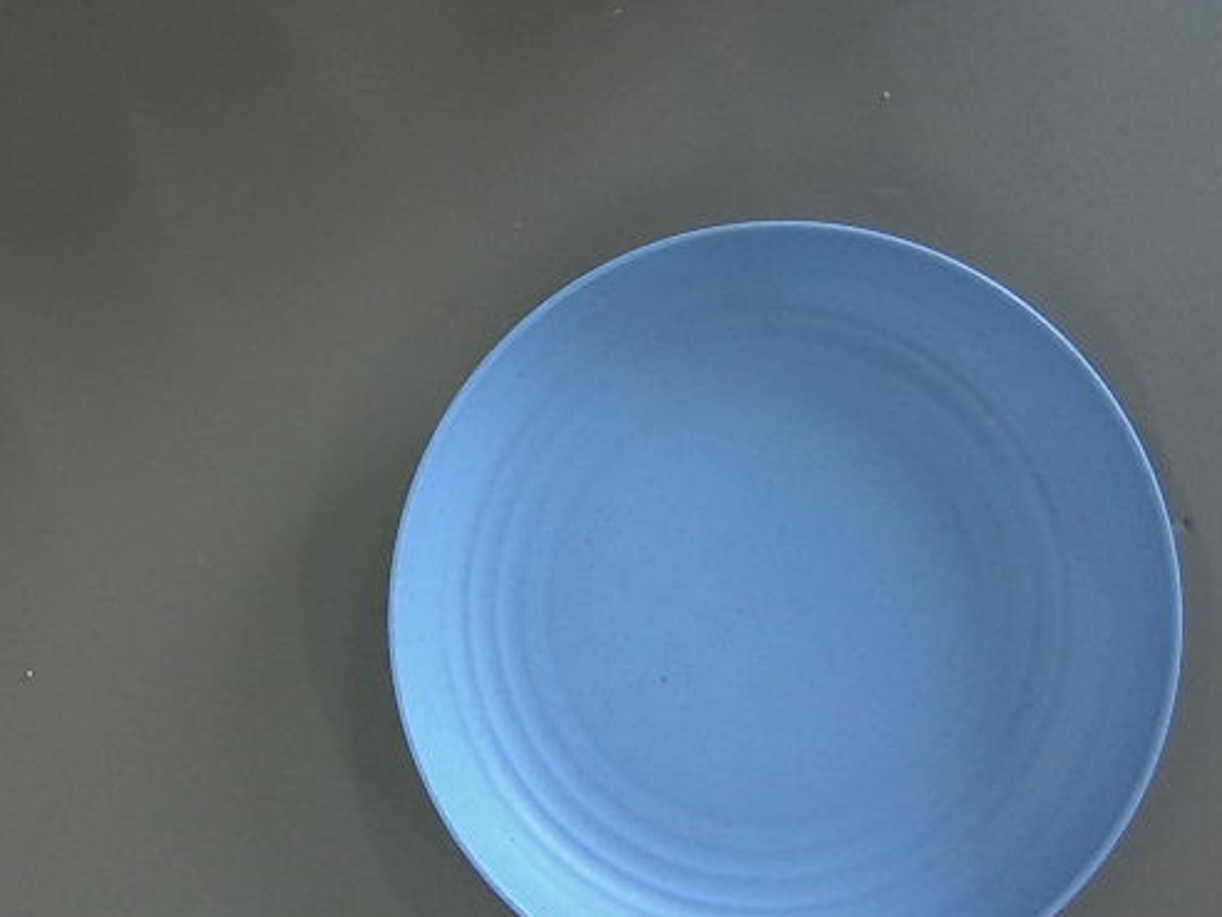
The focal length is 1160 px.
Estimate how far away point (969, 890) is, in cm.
33.5
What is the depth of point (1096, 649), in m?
0.340
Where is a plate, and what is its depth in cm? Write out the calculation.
Pixel: (788, 610)
Edges: (391, 621), (1178, 621)
Span in pixels = 1178 - 391 = 787 px
Physical span ≈ 22.8 cm
Depth = focal length × physical span / span in pixels = 1160 × 22.8 / 787 = 33.6 cm
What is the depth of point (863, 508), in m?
0.350
